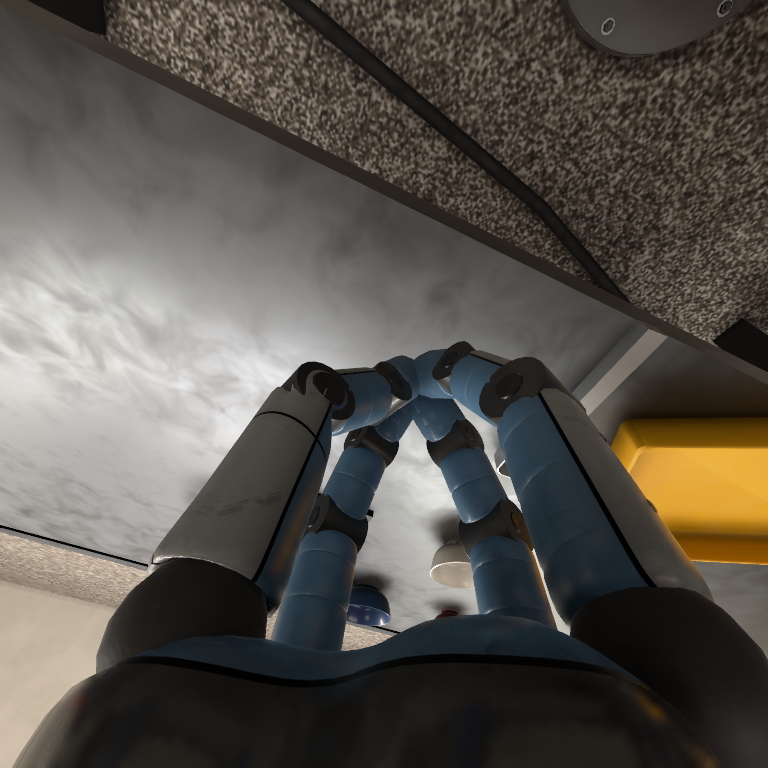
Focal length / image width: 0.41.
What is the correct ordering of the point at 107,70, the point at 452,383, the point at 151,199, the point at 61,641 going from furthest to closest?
1. the point at 61,641
2. the point at 151,199
3. the point at 107,70
4. the point at 452,383

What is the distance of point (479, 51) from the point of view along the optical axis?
2.583 feet

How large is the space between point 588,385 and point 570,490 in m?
0.303

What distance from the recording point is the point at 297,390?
7.6 centimetres

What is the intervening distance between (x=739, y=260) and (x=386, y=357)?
1.296 meters

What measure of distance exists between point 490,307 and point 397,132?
86.7cm

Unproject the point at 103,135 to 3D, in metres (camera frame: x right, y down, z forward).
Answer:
(-0.198, -0.176, 0.238)

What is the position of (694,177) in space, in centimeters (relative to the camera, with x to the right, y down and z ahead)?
(82.1, -54.6, 88.9)

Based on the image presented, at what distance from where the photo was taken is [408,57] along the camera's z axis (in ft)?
2.649

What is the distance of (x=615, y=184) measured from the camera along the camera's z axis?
3.012 feet

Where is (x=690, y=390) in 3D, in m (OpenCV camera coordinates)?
(0.287, 0.006, 0.315)

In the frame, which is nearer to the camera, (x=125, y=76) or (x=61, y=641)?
(x=125, y=76)

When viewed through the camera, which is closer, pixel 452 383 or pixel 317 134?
pixel 452 383

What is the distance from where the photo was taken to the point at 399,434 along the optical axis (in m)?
0.134

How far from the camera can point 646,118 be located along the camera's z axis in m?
0.827

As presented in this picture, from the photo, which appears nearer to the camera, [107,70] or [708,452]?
[107,70]

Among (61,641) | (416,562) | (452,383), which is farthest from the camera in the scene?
(61,641)

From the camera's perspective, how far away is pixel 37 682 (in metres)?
3.686

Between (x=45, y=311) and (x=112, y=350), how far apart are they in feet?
0.217

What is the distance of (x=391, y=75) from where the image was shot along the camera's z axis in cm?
79.7

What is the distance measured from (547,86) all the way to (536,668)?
1.145m

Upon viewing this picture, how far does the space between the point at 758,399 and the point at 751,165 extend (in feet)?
3.250

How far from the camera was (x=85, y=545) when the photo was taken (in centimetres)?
74.0
